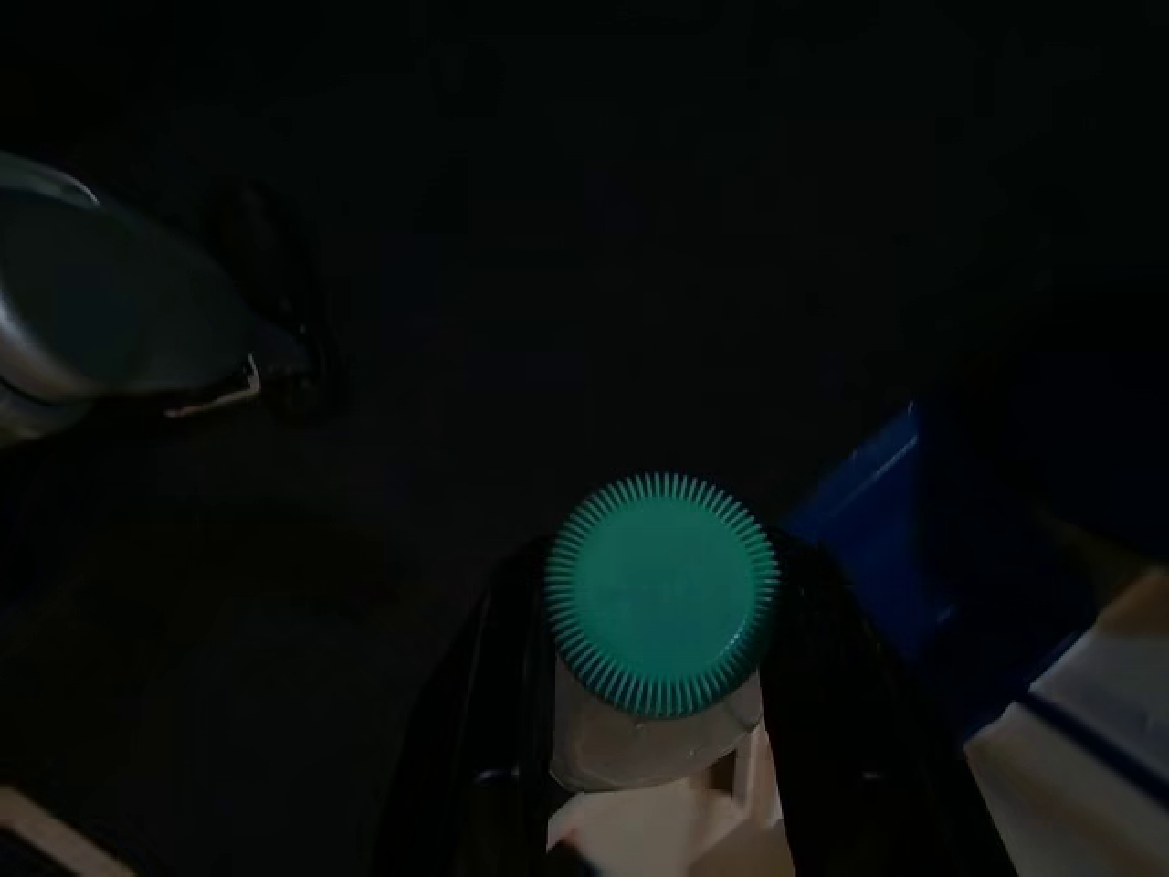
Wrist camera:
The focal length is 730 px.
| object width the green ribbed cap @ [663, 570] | 2.7 cm. |
